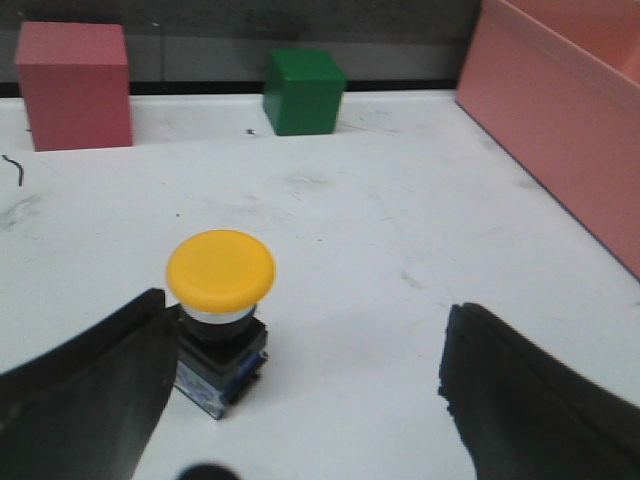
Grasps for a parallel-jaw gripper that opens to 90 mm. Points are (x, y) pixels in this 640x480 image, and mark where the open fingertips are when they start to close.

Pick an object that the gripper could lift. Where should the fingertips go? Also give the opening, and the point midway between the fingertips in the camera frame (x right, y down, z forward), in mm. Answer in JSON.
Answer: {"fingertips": [[138, 311], [296, 314]], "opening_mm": 61, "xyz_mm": [-40, 38, 193]}

